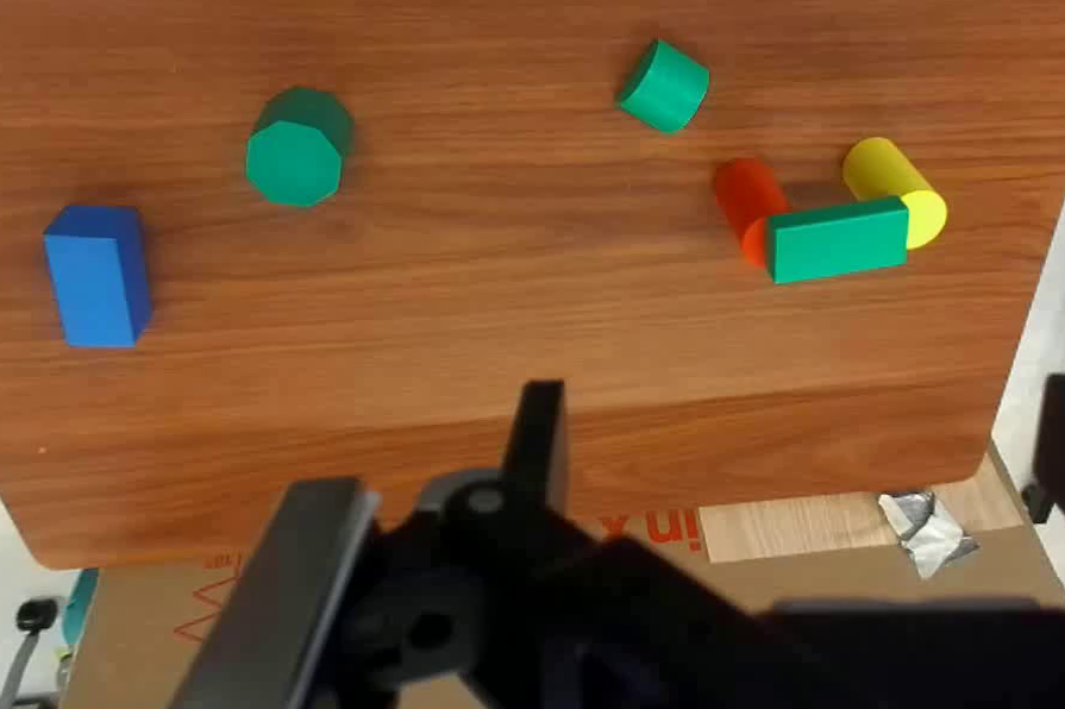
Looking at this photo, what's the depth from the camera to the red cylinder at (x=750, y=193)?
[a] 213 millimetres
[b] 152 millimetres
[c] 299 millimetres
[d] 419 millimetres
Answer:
[d]
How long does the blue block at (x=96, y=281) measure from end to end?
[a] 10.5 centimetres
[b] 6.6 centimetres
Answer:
[b]
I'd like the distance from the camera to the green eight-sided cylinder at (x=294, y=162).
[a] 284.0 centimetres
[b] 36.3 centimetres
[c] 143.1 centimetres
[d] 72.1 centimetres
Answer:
[b]
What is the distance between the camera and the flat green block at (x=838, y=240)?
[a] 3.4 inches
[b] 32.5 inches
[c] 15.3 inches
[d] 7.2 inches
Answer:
[c]
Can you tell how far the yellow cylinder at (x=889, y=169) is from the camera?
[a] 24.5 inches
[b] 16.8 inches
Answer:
[b]
